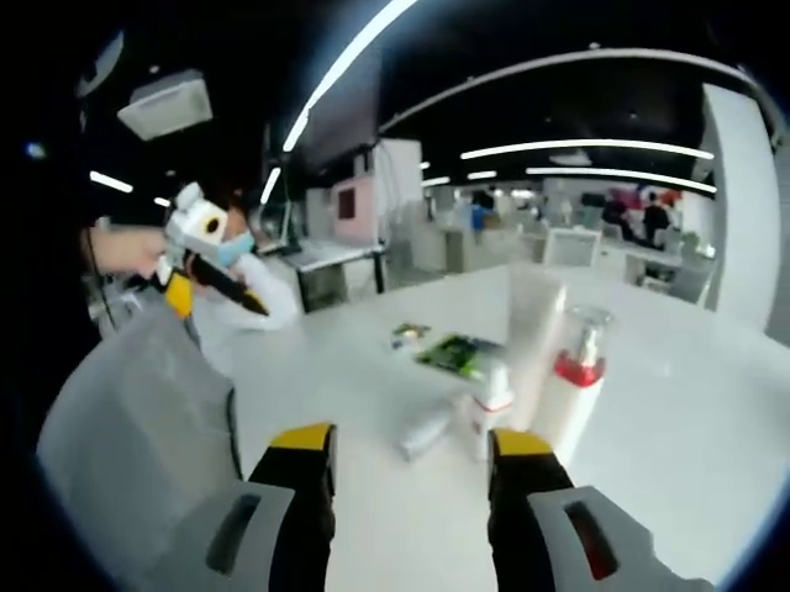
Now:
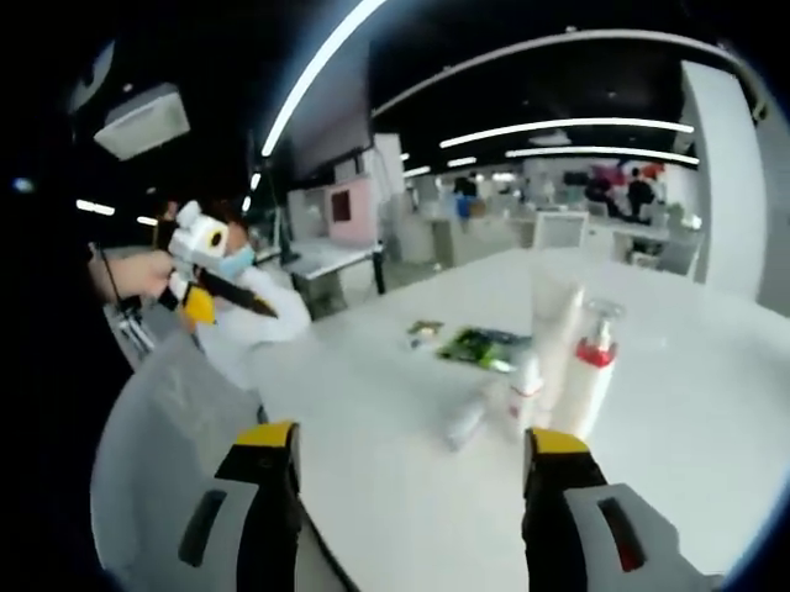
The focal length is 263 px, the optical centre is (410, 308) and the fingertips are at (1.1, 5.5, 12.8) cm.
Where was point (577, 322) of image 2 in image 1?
[557, 329]
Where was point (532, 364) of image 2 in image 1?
[500, 375]
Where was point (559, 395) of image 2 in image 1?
[533, 413]
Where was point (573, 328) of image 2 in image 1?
[553, 337]
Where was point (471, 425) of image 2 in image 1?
[430, 436]
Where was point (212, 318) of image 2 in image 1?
[190, 308]
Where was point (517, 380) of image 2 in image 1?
[483, 392]
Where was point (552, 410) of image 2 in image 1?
[524, 428]
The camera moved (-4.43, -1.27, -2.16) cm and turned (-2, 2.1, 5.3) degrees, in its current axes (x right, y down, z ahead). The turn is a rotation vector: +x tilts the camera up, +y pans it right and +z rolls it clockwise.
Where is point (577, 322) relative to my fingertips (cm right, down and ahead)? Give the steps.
Match in image 1: (557, 329)
Lens distortion: too large to triangulate
Depth ≈ 20.1 cm
Right of the camera ≈ 14.9 cm
Down from the camera ≈ 1.3 cm
From the fingertips = (right, down, depth) - fingertips = (14.9, 1.3, 20.1) - (1.1, 5.5, 12.8) = (13.8, -4.2, 7.3) cm
Between the fingers? no
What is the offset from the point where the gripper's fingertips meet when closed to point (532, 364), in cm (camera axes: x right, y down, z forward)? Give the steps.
Match in image 1: (500, 375)
Lens distortion: too large to triangulate
Depth ≈ 21.8 cm
Right of the camera ≈ 11.1 cm
Down from the camera ≈ 5.1 cm
From the fingertips = (right, down, depth) - fingertips = (11.1, 5.1, 21.8) - (1.1, 5.5, 12.8) = (10.0, -0.4, 9.0) cm
Between the fingers? no
